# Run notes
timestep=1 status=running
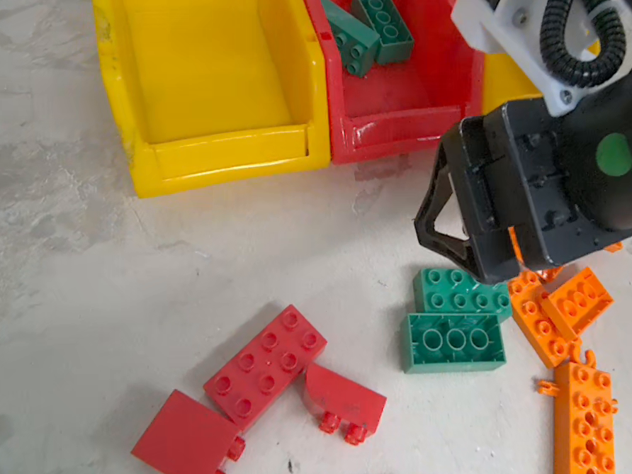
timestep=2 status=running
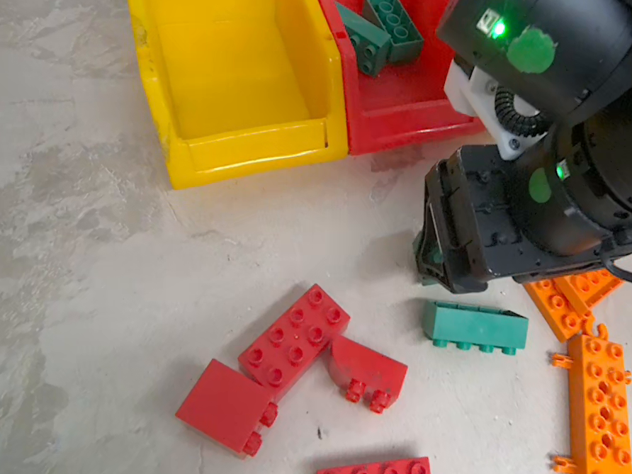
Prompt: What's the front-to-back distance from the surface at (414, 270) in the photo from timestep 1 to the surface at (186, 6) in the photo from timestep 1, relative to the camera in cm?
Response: Roughly 6.7 cm.

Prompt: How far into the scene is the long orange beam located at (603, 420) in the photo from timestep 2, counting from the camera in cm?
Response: Roughly 27.5 cm.

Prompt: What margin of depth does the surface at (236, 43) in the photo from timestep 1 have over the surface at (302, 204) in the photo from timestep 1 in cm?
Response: Roughly 5.2 cm.

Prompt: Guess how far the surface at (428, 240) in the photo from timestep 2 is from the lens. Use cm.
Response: Roughly 29.2 cm.

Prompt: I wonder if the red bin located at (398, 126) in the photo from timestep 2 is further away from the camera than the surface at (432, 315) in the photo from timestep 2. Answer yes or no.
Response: Yes.

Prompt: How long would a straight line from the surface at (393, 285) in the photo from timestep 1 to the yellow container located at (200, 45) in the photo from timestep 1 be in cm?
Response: Roughly 23.2 cm.

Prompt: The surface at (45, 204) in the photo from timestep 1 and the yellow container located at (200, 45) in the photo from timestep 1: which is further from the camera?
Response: The yellow container located at (200, 45) in the photo from timestep 1.

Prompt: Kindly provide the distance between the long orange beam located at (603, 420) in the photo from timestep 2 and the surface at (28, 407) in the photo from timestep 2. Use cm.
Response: Roughly 33.3 cm.

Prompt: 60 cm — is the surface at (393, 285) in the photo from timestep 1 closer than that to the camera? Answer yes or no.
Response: Yes.

